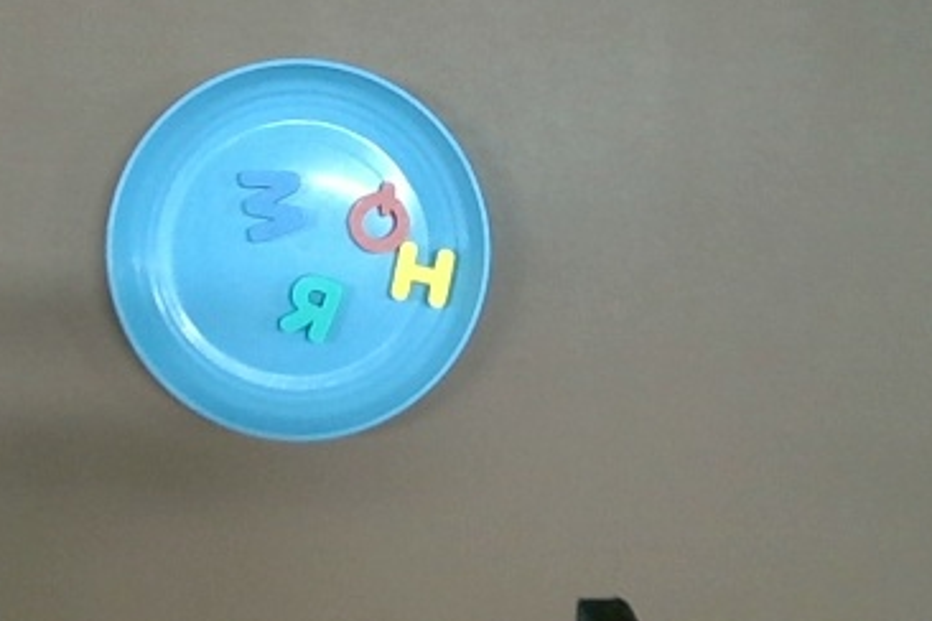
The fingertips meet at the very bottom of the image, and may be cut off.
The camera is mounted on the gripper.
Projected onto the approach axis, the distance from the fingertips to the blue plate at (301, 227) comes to 371mm.
